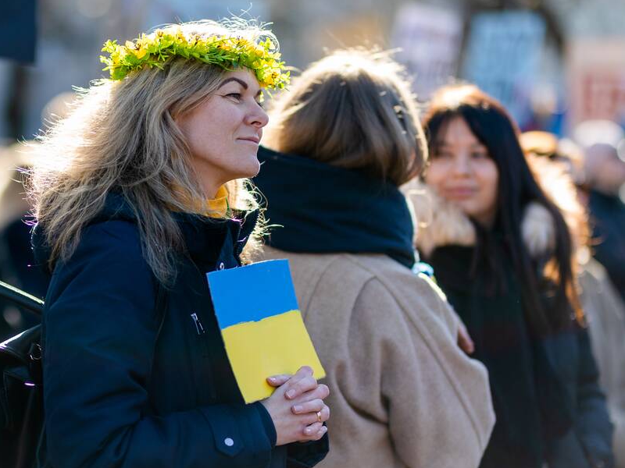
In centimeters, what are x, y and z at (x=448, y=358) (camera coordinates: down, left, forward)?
(31, -33, 543)

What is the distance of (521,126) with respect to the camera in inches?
781

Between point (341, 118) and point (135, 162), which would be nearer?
point (135, 162)

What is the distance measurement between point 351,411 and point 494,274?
1403 mm

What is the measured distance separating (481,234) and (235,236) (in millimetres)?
2324

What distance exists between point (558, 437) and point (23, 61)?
218cm

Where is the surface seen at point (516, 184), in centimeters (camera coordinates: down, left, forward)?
(-16, -64, 692)

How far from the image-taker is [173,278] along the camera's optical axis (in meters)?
4.19

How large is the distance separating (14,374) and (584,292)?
4.43m

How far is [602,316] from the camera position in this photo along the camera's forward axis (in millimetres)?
8586

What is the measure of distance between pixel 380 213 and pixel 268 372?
1.21 m

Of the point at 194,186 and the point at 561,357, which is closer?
the point at 194,186

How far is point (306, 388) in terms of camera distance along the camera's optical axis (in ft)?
14.5

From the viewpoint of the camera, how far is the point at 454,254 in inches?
265

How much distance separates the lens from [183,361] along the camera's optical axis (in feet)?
13.8

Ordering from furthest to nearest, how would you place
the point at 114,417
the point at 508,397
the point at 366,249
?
the point at 508,397 > the point at 366,249 > the point at 114,417

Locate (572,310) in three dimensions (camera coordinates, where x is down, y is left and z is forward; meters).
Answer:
(0.24, -0.81, 6.87)

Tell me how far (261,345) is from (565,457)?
97.0 inches

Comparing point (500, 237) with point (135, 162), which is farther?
point (500, 237)

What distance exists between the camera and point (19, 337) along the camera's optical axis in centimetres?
439

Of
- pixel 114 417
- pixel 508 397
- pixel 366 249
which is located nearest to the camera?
pixel 114 417

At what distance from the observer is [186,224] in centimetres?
433

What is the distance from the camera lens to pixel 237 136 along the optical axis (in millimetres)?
4575
